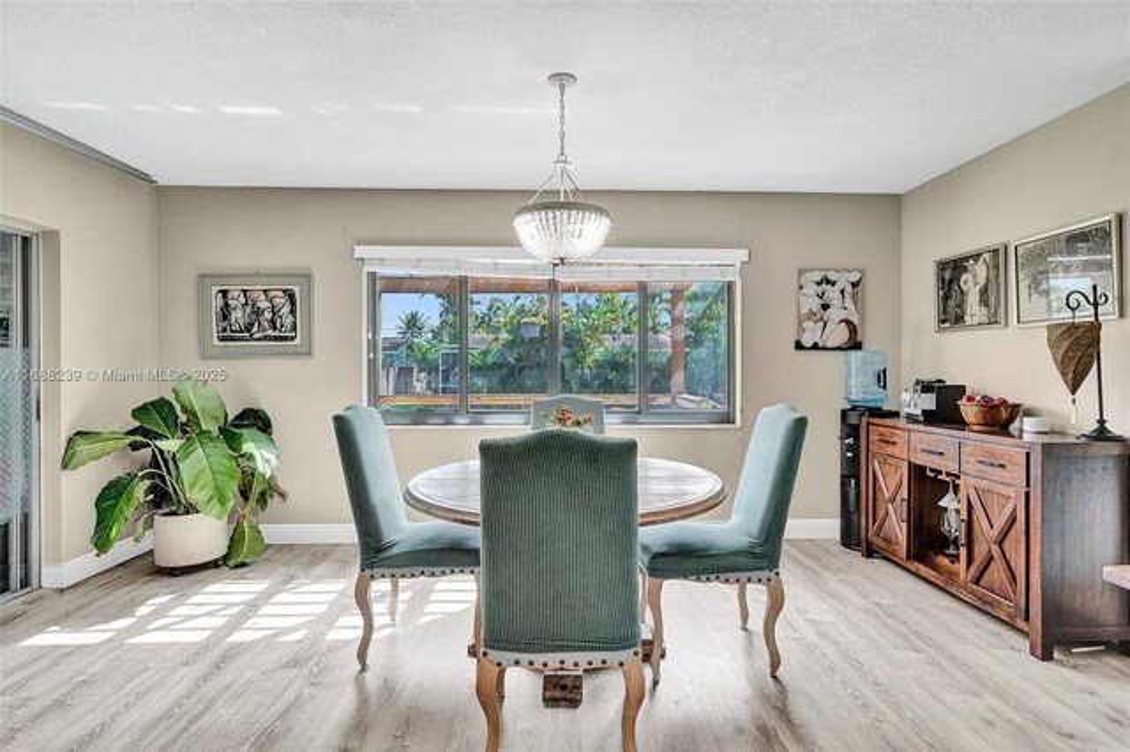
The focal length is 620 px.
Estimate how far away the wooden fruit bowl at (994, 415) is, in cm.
312.5
